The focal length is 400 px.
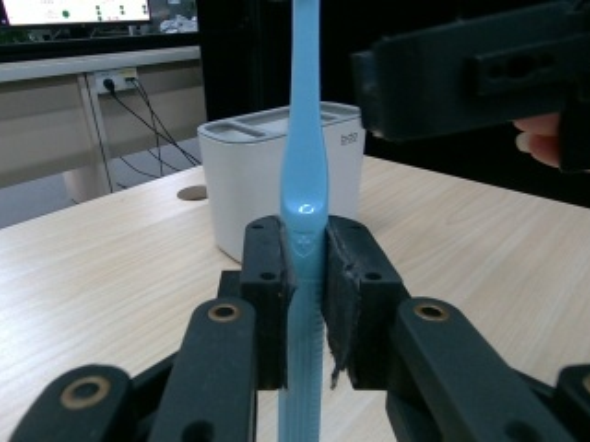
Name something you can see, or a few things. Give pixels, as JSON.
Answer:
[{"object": "monitor", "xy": [74, 10]}]

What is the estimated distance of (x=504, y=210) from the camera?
1.450 feet

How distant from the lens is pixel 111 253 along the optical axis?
1.212ft

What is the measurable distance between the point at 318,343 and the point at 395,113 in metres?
0.061

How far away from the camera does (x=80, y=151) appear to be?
1514 millimetres

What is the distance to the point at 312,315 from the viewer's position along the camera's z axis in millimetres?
96

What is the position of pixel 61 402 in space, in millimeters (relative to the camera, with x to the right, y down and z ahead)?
(-31, 24, 50)

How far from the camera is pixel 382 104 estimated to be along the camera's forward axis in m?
0.107

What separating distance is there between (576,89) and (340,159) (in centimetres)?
26.1

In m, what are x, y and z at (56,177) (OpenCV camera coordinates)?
(-1.445, -0.263, 2.329)

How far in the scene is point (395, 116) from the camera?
0.345ft

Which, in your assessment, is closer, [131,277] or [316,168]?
[316,168]

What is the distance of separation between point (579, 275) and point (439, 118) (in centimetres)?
31.7

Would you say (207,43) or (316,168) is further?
(207,43)

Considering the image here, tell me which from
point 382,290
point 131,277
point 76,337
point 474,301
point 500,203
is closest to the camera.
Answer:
point 382,290

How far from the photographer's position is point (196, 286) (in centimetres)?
32.4

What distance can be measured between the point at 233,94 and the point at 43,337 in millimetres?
1308

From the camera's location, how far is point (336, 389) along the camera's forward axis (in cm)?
23.6
